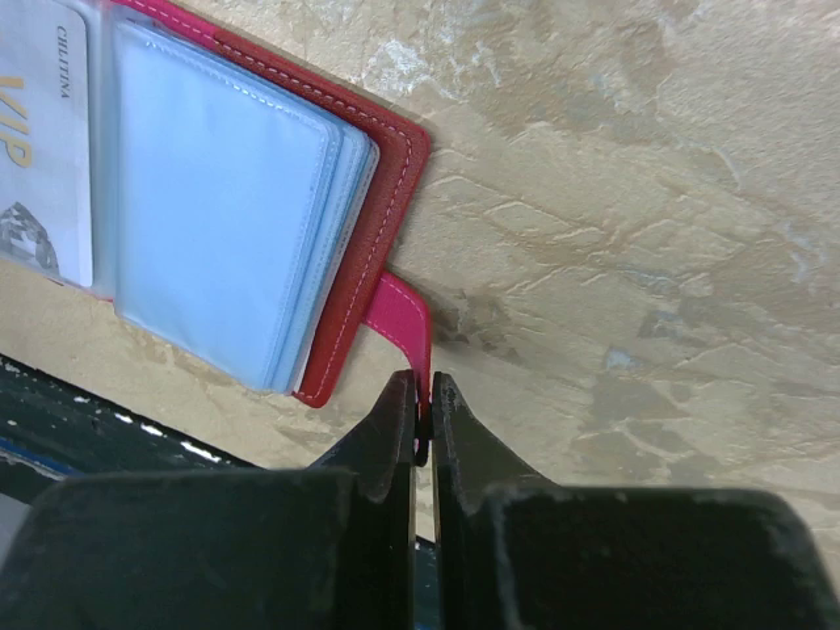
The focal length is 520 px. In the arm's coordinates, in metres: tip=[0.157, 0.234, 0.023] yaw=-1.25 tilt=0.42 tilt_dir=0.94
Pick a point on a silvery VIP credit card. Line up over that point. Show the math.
Silvery VIP credit card: at (45, 141)
Spot straight below the gripper: (439, 354)
Gap right in the picture ≈ -0.108 m
Gap up in the picture ≈ 0.063 m
Picture right, in the arm's axes = (cos(yaw), sin(yaw)) = (cos(-1.25), sin(-1.25)) = (0.315, -0.949)
Picture up, in the arm's axes = (-sin(yaw), cos(yaw)) = (0.949, 0.315)
Move = gap right × picture right + gap up × picture up = -0.108 × (0.315, -0.949) + 0.063 × (0.949, 0.315) = (0.026, 0.122) m
Goal = tip + move = (0.157, 0.234) + (0.026, 0.122) = (0.183, 0.356) m
Length of the move = √(0.026² + 0.122²) = 0.125 m
Lined up before moving (within 0.02 m)? 0.125 ≥ 0.02, so no
